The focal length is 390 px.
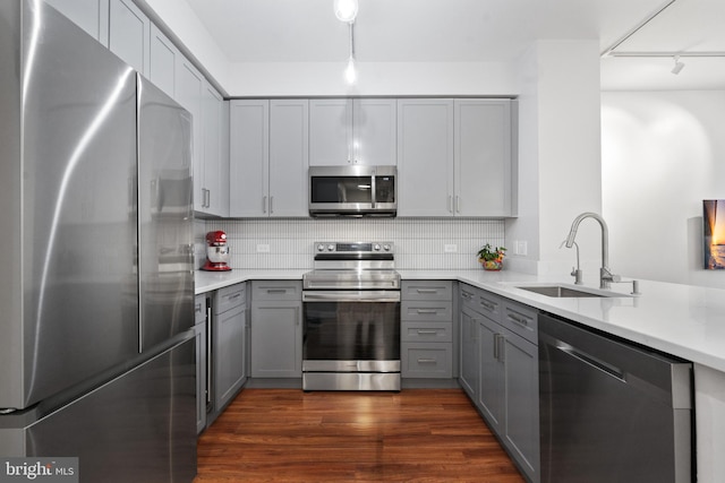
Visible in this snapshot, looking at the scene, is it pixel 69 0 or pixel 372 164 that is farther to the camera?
pixel 372 164

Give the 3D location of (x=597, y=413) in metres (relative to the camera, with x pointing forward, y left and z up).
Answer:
(1.27, -0.76, -0.56)

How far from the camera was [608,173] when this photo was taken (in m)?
3.79

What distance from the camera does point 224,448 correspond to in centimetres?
222

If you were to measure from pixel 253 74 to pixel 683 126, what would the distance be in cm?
401

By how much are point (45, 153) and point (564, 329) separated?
1.67m

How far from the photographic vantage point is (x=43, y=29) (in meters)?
0.88

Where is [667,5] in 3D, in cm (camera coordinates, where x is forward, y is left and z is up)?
(251, -195, 151)

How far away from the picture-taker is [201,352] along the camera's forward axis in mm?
2295

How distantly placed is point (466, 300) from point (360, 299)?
0.80 meters

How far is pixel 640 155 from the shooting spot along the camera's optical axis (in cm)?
376

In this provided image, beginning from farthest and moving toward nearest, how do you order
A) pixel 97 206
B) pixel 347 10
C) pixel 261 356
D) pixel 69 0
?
pixel 261 356 > pixel 347 10 > pixel 69 0 > pixel 97 206

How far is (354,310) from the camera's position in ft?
10.1

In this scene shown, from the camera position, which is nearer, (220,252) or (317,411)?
(317,411)

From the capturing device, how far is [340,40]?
9.89 ft

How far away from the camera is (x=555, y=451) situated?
1.55m

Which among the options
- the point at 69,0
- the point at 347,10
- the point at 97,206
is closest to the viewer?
the point at 97,206

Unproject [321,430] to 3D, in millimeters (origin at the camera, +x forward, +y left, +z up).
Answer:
(2432, 256, -1172)

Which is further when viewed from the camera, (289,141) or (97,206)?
(289,141)

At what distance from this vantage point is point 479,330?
2.62 meters

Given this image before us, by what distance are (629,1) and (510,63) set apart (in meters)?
1.00

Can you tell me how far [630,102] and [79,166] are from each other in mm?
4461

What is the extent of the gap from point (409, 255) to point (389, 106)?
1.38 meters
